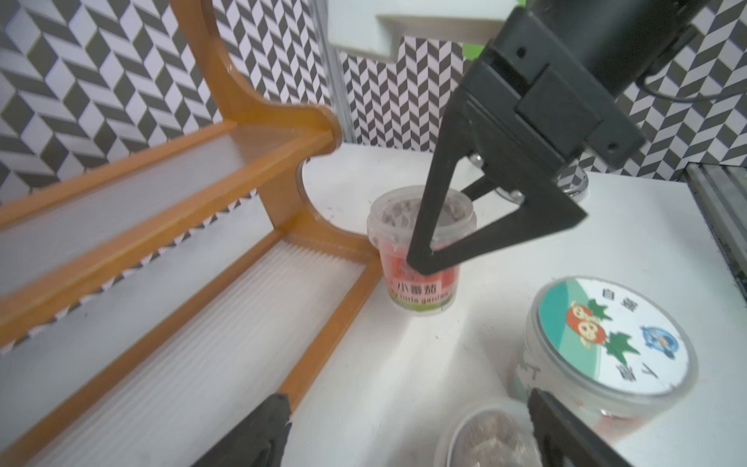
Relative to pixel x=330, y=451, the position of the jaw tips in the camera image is higher.
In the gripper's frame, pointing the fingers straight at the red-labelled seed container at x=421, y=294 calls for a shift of 2.1 centimeters right and 2.0 centimeters down.
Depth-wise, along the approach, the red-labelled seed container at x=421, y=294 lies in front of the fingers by 8.4 centimeters.
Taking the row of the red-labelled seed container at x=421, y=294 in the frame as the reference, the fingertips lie below it.
